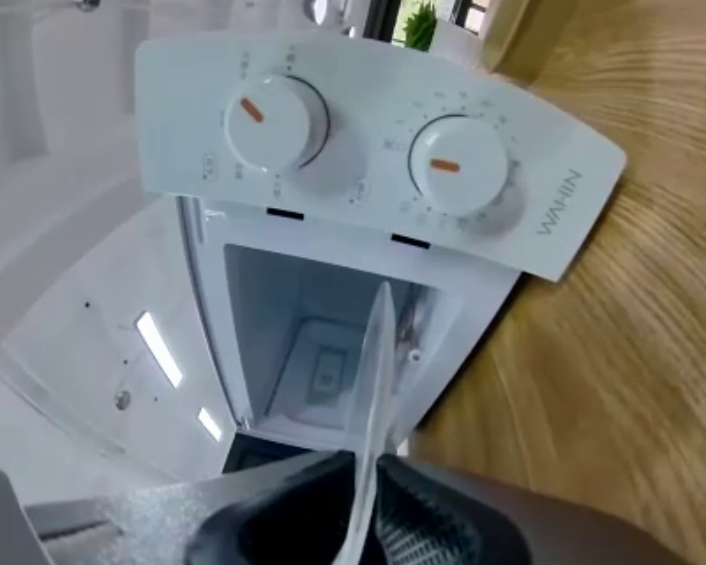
Prompt: Less than 8.7 cm from the camera: is that where the control panel at 368,163 is? Return JSON.
Response: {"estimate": false}

Prompt: Checking: how far is pixel 149,163 from my camera right now? Measure in cm. Return JSON.
Response: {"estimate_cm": 11.8}

Prompt: What's the distance from my viewpoint to pixel 262,143? Measure in cm. Return JSON.
Response: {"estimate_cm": 9.8}

Prompt: Pixel 175,290 and pixel 293,242: which one is nearer to the camera? Return JSON.
Response: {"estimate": "pixel 293,242"}

Prompt: pixel 302,387 vs pixel 505,128, which is further away
Return JSON.
Response: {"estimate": "pixel 302,387"}

Prompt: Tell me the distance from the viewpoint to pixel 585,189. Measure in cm. Return JSON.
Response: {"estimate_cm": 9.9}

Prompt: What distance is there between the control panel at 368,163 and pixel 262,143? Measure in cm. Return JSON.
Response: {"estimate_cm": 4.4}

